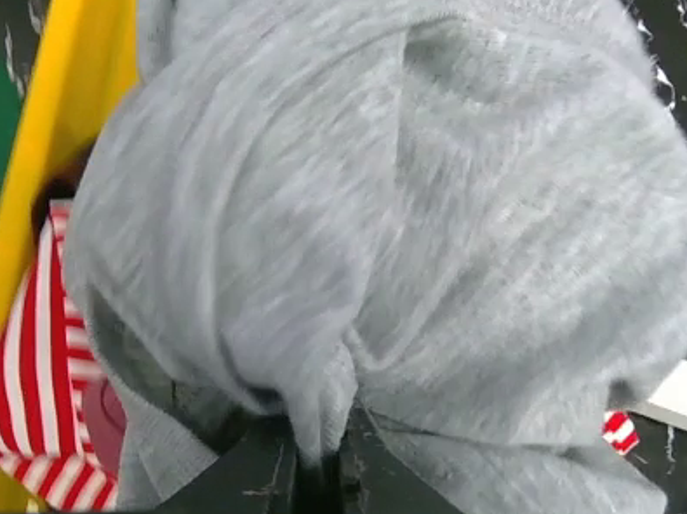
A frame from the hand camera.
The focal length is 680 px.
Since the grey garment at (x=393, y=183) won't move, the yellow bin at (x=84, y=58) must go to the right in the image to meet it.
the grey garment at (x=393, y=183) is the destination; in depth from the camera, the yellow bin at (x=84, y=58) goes closer
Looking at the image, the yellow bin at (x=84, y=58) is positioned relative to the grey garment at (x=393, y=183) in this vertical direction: up.
